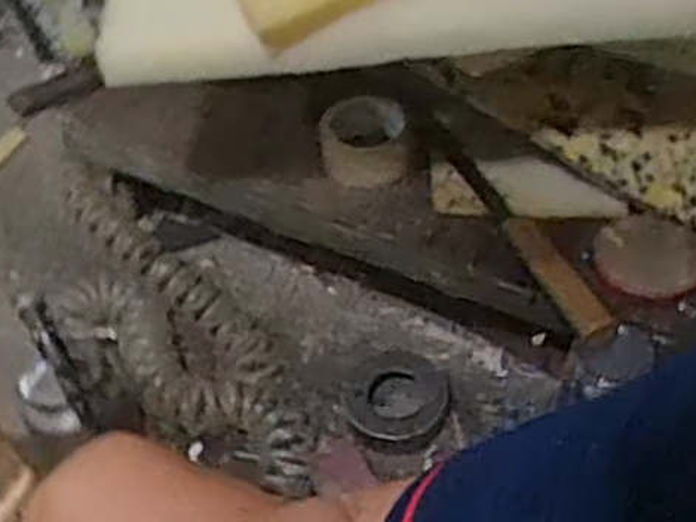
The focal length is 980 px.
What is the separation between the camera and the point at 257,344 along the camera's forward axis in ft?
3.643

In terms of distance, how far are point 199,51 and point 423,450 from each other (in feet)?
1.563

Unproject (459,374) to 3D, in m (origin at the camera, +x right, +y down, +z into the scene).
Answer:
(0.123, 0.125, 1.073)

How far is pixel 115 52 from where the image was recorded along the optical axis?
788 mm

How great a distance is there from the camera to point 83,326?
112.5 cm

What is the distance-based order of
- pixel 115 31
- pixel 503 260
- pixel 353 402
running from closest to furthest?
pixel 115 31
pixel 503 260
pixel 353 402

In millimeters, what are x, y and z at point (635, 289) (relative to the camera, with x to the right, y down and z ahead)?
(263, 26, 886)

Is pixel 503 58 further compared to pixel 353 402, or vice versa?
pixel 353 402

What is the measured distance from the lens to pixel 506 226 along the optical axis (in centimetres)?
94.9

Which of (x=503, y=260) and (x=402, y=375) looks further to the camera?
(x=402, y=375)

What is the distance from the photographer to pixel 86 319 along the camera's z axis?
3.660 feet

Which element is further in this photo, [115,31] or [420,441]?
[420,441]

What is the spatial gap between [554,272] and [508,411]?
0.842ft

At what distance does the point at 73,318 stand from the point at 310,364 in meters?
0.278

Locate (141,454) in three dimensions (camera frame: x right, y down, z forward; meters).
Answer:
(-0.123, 0.116, 0.589)

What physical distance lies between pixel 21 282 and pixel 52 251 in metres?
0.122

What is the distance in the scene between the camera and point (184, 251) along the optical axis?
1.227 metres

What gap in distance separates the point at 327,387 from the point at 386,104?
310 millimetres

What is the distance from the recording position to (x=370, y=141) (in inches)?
41.72

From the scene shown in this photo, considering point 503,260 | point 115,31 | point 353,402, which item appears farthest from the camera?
point 353,402

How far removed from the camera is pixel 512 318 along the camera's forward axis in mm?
997

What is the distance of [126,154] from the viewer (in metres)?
1.062

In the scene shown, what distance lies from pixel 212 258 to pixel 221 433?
0.881 feet
